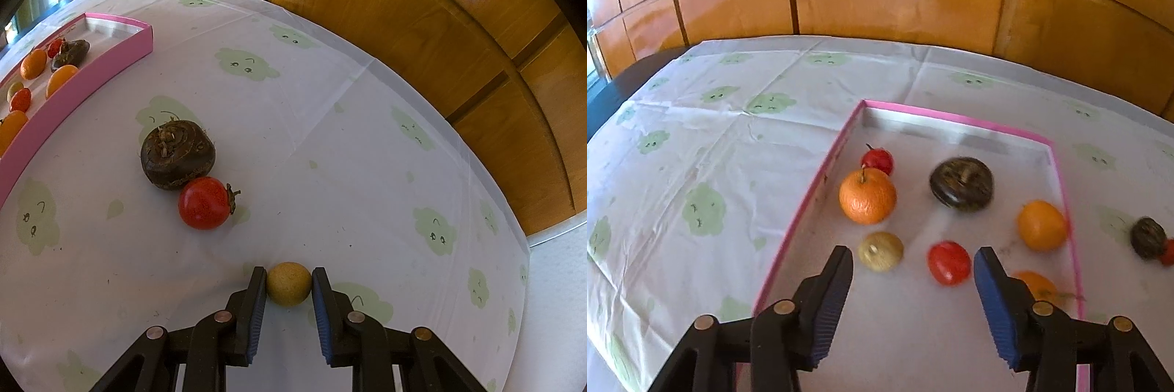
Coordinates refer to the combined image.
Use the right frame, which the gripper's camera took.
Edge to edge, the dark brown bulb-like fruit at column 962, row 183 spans 0.049 meters.
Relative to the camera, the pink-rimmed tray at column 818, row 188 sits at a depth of 0.192 meters.
